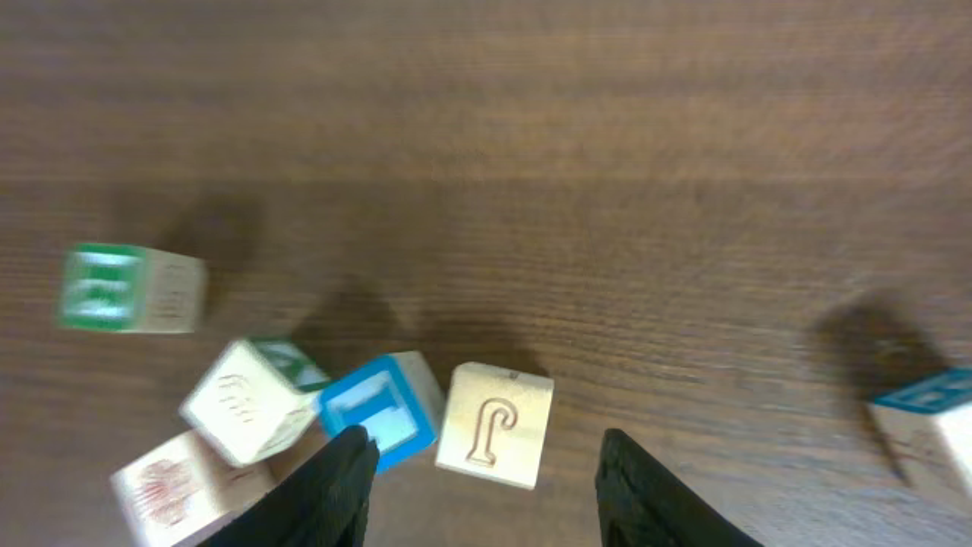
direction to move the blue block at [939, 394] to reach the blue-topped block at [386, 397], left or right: left
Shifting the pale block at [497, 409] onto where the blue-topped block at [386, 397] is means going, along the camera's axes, 3.4 centimetres left, 0.2 centimetres up and 0.5 centimetres forward.
